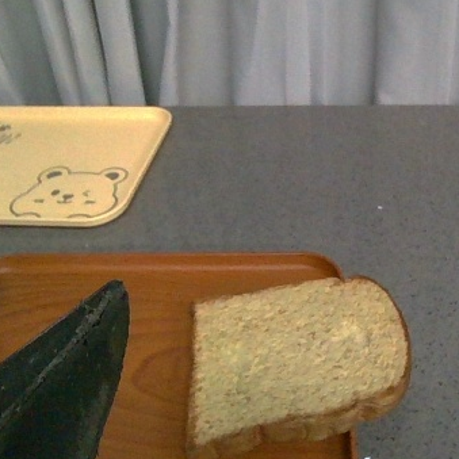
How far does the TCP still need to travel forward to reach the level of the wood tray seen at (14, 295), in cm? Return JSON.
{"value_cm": 25}
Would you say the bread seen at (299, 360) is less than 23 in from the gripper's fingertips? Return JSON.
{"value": true}
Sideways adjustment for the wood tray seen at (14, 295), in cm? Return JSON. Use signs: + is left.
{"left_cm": 24}
